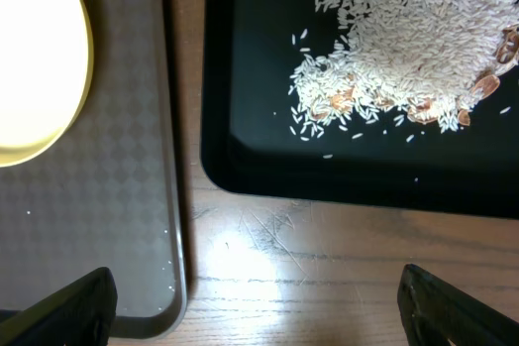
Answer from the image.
The fingertips would come level with the black tray @ (487, 170) after a forward move of 13.3 cm.
Measured against the claw, the black tray @ (487, 170) lies right.
